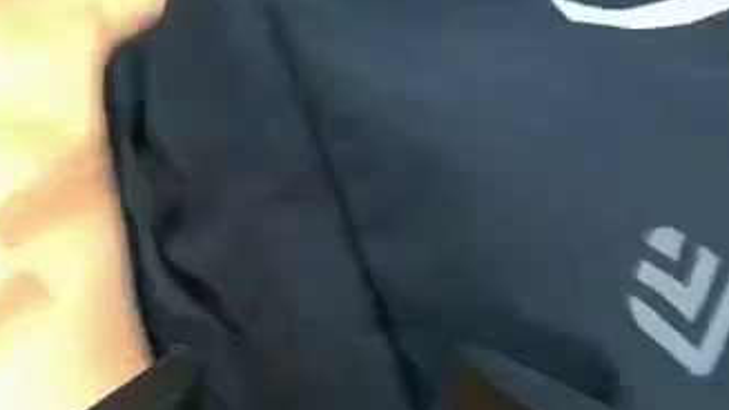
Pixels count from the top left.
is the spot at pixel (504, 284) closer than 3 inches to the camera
Nope.
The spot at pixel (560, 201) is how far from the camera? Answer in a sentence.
Its depth is about 6.3 inches.
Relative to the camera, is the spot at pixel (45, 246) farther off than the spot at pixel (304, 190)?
Yep.
